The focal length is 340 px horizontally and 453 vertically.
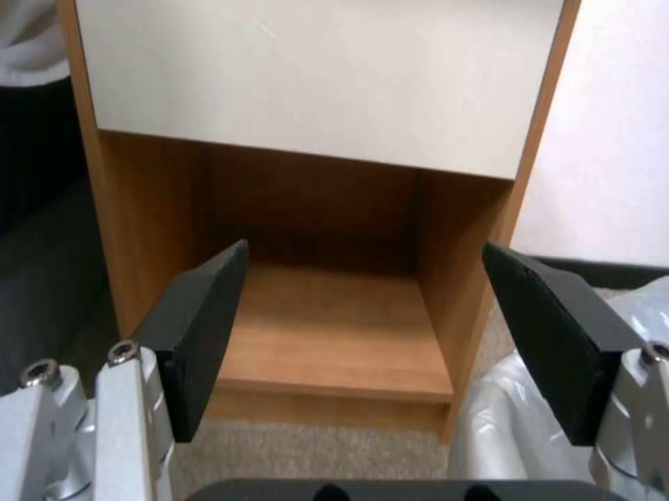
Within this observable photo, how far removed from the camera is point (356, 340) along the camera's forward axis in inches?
18.31

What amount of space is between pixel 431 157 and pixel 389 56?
73 mm

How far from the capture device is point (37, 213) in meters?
0.383

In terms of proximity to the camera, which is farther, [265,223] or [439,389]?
[265,223]

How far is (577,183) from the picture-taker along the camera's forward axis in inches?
25.76

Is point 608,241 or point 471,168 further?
point 608,241

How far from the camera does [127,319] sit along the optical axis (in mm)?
358

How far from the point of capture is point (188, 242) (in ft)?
1.671

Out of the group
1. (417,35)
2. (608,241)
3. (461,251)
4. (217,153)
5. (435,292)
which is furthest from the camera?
(608,241)

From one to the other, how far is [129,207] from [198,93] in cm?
13.5

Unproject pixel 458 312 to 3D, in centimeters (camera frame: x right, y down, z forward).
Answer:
(15.1, 5.5, 41.6)

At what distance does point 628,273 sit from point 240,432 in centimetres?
83.1

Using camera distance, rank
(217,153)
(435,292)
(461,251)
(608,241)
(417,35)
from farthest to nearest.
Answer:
(608,241) → (217,153) → (435,292) → (461,251) → (417,35)

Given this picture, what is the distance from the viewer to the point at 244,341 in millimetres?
444

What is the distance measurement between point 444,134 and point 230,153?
411 millimetres

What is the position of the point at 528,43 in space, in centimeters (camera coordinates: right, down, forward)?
(14.8, -12.0, 25.8)

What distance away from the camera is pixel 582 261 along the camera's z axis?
72.1 cm

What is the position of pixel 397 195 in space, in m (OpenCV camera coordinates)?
(0.114, -0.078, 0.621)

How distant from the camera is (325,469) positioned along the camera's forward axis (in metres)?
0.396

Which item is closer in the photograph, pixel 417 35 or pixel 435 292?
pixel 417 35

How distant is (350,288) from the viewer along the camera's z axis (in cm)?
54.4

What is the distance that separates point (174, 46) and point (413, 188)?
0.450m

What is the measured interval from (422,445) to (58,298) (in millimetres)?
492
